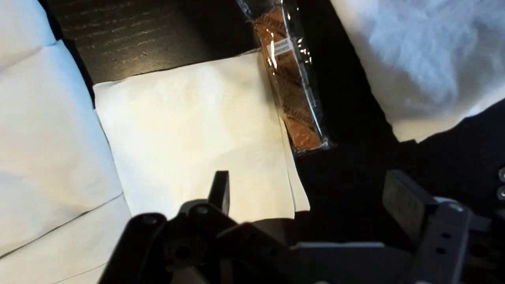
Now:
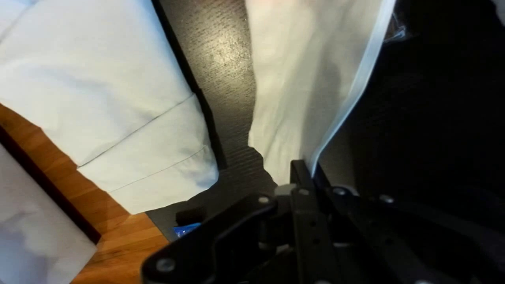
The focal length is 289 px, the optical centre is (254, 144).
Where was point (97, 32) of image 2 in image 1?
[26, 128]
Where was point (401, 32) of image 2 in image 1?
[325, 143]
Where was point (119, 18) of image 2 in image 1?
[55, 117]
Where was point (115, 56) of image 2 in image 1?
[44, 153]
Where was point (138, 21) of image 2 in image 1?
[78, 120]
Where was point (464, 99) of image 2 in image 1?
[378, 196]
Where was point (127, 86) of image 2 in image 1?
[55, 183]
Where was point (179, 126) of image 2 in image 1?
[114, 224]
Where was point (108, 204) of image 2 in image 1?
out of view
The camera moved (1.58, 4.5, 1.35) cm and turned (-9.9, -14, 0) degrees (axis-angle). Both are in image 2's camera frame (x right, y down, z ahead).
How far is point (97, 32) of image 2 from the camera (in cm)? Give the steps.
In image 1: (26, 128)
Lens distortion: small
Corrected for the turn = (26, 128) rotated by (9.9, 14, 0) degrees = (120, 83)
Parallax in y = 83 - 32 = 51 px
Pixels from centre = 83 - 144 = -61 px
Depth = (focal length × move down - pixels from centre × move ahead) / parallax = (289 × 4.5 - (-61) × 1.35) / 51 = (1300.5 - (-82.35)) / 51 = 1382.85 / 51 = 27.1 cm
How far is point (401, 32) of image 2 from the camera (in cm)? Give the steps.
In image 1: (325, 143)
Lens distortion: small
Corrected for the turn = (325, 143) rotated by (9.9, 14, 0) degrees = (409, 90)
Parallax in y = 90 - 32 = 58 px
Pixels from centre = 90 - 144 = -54 px
Depth = (focal length × move down - pixels from centre × move ahead) / parallax = (289 × 4.5 - (-54) × 1.35) / 58 = (1300.5 - (-72.9)) / 58 = 1373.4 / 58 = 23.7 cm
